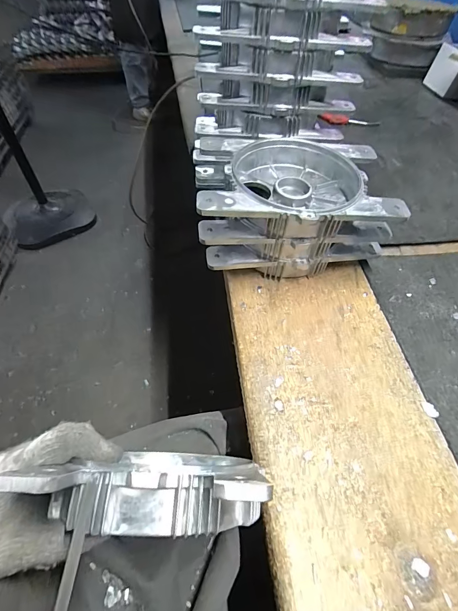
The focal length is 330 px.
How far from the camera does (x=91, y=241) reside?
1.653 meters

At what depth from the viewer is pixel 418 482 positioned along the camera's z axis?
346mm

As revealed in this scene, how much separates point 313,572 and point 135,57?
2.886 metres

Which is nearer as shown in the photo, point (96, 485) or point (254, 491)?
point (254, 491)

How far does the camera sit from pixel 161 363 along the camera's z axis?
1235 millimetres

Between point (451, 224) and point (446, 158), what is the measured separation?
290 mm

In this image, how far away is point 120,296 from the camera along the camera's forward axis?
1.453 metres

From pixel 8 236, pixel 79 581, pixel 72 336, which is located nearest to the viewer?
pixel 79 581

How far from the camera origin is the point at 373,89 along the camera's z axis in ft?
3.763

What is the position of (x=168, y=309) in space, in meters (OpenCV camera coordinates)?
(-0.253, 0.016, 1.401)

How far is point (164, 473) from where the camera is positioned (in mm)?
253

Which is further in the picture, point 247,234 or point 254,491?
point 247,234

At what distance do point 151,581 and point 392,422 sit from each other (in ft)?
1.009

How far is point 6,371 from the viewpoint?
3.912 ft

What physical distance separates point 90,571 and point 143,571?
5.4 cm

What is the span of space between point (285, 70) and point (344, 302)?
38.0 cm

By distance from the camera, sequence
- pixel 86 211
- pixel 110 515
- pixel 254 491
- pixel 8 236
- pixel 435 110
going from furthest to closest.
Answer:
pixel 86 211, pixel 8 236, pixel 435 110, pixel 110 515, pixel 254 491

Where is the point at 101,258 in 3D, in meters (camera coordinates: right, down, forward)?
(-0.598, -0.225, 1.568)

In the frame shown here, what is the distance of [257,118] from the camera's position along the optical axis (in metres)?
0.560

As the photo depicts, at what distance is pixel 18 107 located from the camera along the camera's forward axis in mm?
2209

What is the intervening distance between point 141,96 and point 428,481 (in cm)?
282.1

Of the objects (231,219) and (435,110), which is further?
(435,110)

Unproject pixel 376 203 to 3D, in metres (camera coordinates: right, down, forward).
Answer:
(0.195, -0.135, 0.422)
